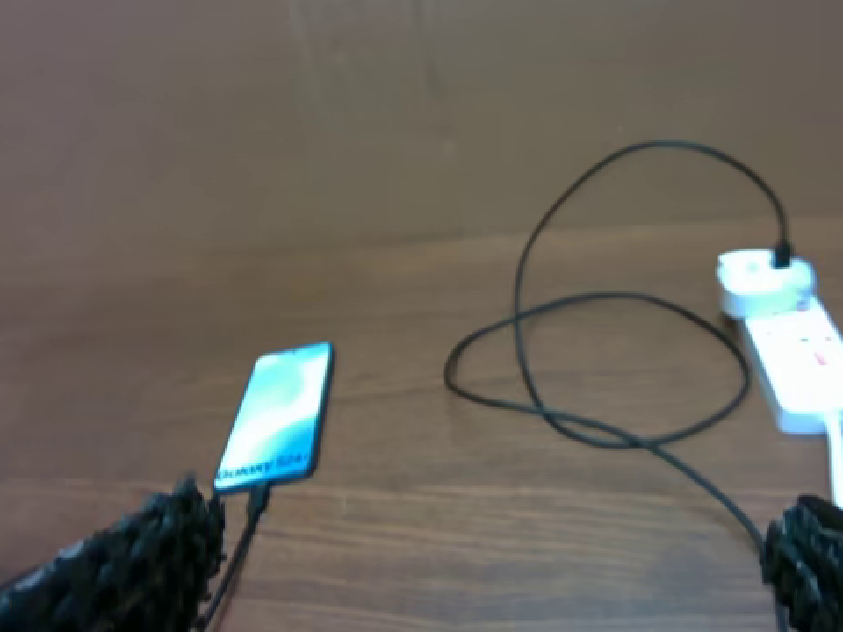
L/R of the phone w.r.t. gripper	left
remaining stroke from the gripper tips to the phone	10.8 inches
